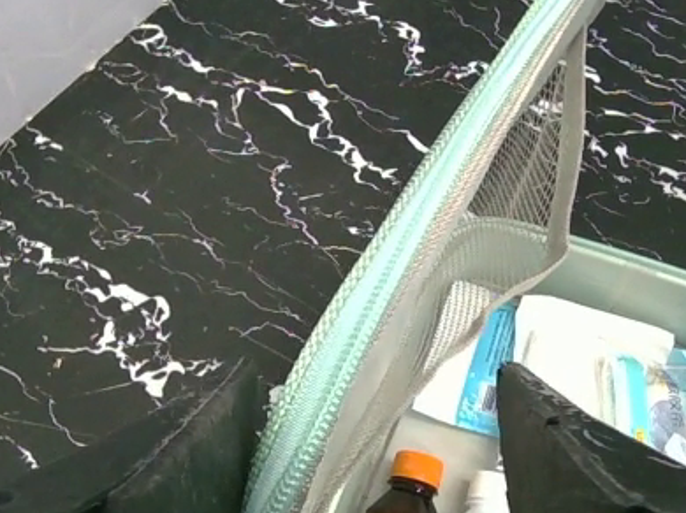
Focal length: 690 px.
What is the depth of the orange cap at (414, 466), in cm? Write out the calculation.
Real size ≈ 2.8 cm
Edge pixels: (395, 461), (442, 474)
Size in pixels = sqrt((442 - 395)^2 + (474 - 461)^2) = 49 px
Distance = focal length * real size / size in pixels = 690 * 2.8 / 49 = 39.4 cm
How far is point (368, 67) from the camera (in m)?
0.58
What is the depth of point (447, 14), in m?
0.60
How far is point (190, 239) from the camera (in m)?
0.50
